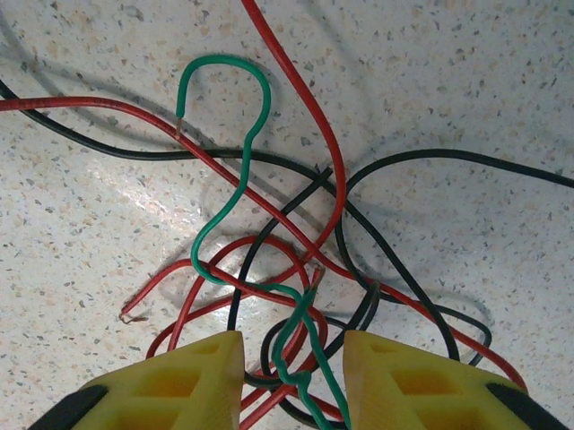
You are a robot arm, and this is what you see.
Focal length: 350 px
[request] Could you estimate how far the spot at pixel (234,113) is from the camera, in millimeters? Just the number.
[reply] 128
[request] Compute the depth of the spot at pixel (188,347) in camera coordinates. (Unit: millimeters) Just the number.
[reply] 80
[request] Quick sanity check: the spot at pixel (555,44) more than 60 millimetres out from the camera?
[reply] yes
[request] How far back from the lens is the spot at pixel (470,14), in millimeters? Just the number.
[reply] 120
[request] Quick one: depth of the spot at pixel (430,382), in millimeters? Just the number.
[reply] 70
